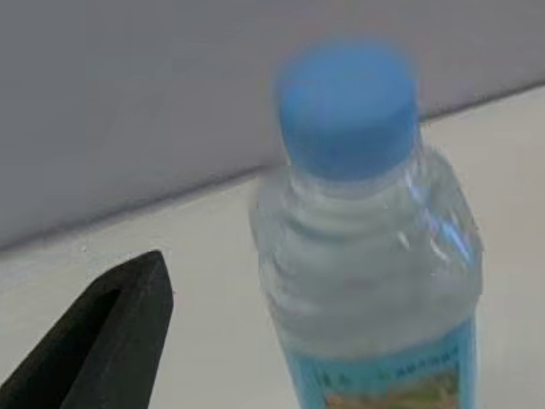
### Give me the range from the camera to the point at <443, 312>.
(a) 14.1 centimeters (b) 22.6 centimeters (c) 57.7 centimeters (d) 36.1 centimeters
(b)

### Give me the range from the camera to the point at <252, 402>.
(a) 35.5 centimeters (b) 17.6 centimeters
(a)

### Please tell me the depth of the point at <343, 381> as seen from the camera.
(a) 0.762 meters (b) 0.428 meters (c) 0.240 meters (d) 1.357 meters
(c)

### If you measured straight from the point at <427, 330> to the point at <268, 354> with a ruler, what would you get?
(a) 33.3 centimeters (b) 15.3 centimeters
(b)

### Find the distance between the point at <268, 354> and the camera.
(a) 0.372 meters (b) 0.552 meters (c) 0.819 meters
(a)

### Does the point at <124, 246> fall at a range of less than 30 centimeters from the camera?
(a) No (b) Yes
(a)

